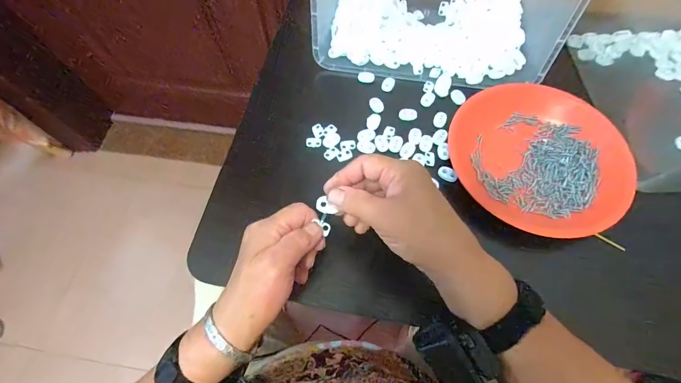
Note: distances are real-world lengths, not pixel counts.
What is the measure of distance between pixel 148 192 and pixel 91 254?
0.289 meters

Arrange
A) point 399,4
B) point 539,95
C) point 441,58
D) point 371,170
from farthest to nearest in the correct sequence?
1. point 399,4
2. point 441,58
3. point 539,95
4. point 371,170

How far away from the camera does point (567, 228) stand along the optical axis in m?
0.327

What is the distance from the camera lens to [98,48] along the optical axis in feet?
3.669

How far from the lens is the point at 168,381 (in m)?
0.245

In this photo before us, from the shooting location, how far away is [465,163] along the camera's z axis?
370 mm

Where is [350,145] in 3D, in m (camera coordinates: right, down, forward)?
(0.012, -0.057, 0.397)

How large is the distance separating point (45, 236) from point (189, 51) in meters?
0.918

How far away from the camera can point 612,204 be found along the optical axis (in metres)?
0.335

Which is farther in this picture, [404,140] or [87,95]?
[87,95]

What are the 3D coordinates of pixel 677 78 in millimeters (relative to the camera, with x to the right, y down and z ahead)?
(450, -151, 430)

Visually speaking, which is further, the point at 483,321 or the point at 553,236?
the point at 553,236

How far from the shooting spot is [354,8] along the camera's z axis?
0.453 metres

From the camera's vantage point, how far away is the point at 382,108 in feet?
1.367

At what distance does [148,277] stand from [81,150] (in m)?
0.579

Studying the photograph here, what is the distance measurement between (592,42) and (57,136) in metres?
1.563

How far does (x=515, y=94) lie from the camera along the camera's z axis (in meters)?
0.392

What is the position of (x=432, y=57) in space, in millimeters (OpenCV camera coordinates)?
(124, -182, 437)

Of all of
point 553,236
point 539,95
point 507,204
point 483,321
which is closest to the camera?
point 483,321

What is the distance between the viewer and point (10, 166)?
49.17 inches

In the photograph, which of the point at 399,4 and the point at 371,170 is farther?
the point at 399,4

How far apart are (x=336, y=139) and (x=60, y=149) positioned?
4.449 feet

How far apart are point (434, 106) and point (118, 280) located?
1328 millimetres
